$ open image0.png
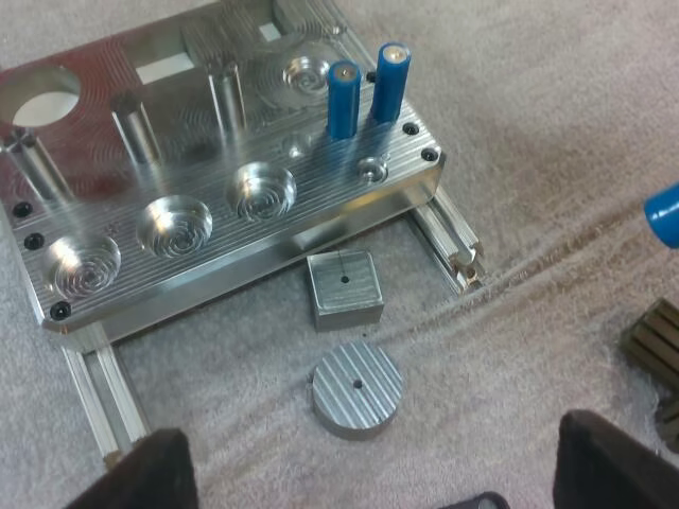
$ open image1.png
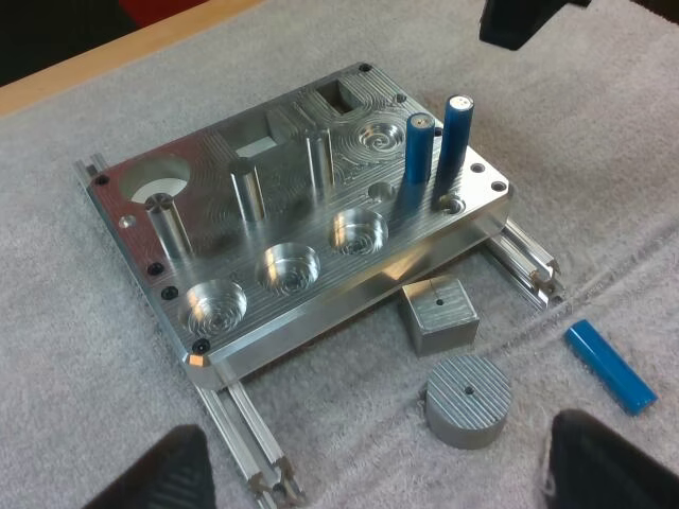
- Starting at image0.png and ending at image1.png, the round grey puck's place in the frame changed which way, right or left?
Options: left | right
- right
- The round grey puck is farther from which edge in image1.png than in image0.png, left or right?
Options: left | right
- left
